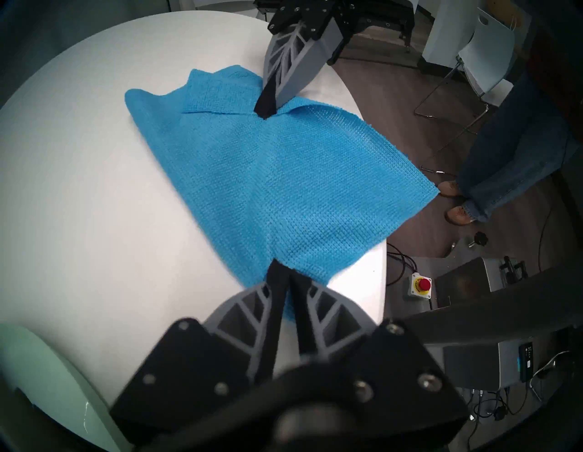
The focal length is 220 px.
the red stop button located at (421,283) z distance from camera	0.706 metres
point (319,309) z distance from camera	0.094 metres
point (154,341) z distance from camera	0.103 metres
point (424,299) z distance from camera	0.704 metres
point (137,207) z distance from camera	0.140 metres
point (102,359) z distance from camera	0.096 metres
